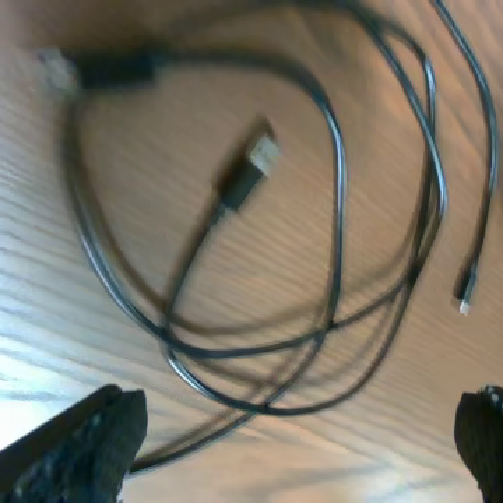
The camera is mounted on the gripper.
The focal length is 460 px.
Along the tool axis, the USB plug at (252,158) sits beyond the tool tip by 123 millimeters.
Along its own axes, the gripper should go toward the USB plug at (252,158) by 21 millimeters to the left and 22 millimeters up.
